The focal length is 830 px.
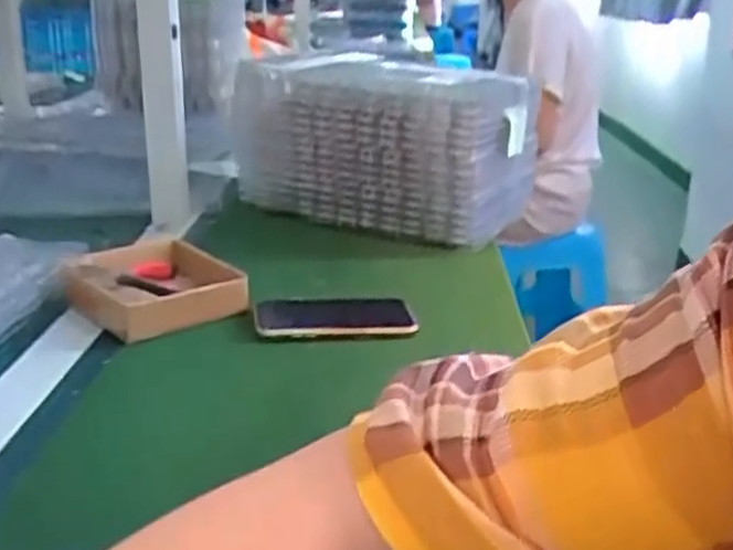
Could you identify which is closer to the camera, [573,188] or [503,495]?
[503,495]

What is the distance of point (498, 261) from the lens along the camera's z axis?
1.120 m

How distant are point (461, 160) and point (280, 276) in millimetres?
272

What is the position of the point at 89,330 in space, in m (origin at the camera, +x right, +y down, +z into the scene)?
(-0.264, 0.053, 0.795)

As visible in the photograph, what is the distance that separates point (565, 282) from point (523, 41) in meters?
1.041

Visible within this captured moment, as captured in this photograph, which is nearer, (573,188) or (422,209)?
(422,209)

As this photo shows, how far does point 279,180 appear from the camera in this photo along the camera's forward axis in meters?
1.229

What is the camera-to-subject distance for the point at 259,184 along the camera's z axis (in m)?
1.255

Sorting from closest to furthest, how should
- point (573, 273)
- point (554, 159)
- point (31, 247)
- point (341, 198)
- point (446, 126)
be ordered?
point (31, 247)
point (446, 126)
point (341, 198)
point (554, 159)
point (573, 273)

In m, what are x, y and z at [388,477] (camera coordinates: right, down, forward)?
(0.007, 0.061, 0.249)

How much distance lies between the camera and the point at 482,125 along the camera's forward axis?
1.024 m

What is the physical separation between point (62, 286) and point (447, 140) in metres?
0.484

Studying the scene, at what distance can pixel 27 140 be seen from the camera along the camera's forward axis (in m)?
1.587

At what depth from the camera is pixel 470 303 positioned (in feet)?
3.786

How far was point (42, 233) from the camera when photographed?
1222 millimetres

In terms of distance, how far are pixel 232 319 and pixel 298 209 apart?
16.94 inches

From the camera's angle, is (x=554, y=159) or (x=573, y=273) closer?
(x=554, y=159)

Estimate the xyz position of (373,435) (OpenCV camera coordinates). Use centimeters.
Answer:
(0.2, 4.9, 25.2)

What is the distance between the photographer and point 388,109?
42.56 inches

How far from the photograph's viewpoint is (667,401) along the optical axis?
21.7 centimetres

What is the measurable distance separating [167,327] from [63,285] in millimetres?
122

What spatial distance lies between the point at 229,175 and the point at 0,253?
1.954ft

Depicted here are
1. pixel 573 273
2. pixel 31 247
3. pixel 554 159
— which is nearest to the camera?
pixel 31 247
